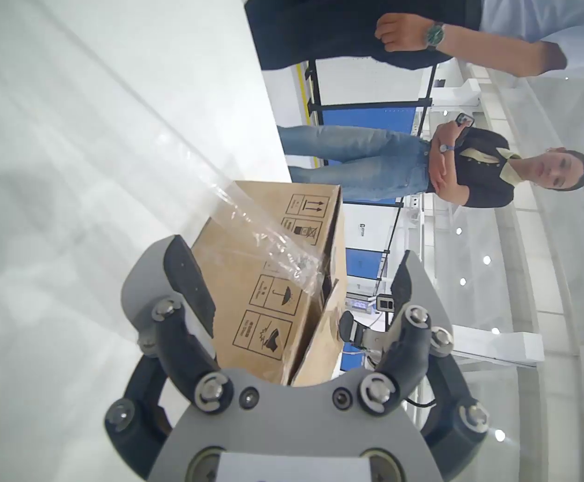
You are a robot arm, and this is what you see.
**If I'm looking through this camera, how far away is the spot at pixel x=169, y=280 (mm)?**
86

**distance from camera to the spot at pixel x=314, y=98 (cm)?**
220.2

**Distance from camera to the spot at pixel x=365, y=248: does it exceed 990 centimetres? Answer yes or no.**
No.

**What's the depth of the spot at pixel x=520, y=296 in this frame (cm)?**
414.4

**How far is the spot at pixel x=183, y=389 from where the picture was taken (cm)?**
6.3

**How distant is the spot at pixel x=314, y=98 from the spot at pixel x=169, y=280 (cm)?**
257.9

